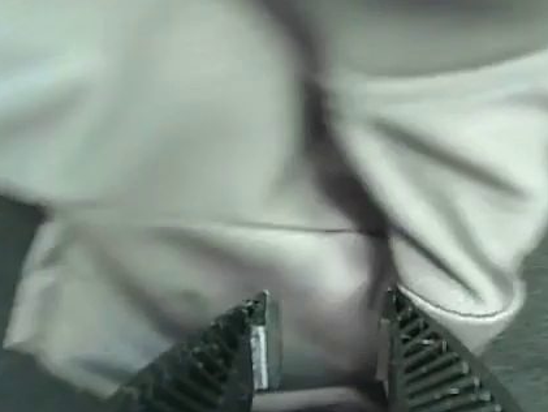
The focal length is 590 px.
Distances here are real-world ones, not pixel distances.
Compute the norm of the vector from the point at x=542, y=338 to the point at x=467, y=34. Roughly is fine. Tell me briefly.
Around 79 mm.
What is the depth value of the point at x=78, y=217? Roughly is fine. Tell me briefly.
Its depth is about 140 mm.
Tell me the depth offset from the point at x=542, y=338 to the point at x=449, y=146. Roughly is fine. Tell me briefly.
-22 mm, approximately.
